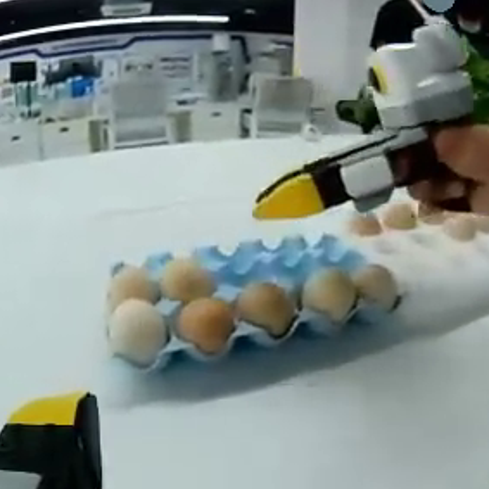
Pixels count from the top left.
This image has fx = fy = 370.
1. To get to the brown egg near (x=204, y=322) in this view, which way must the egg tray near (x=285, y=265) slide, left or right?
Left.
2. To get the brown egg near (x=204, y=322) over to the egg tray near (x=285, y=265), would it have to move closer to the camera or farther from the camera?
Farther.
3. Hey, quick question: would the brown egg near (x=204, y=322) be narrow enough for the gripper if the fingers open to 2 cm?
No.
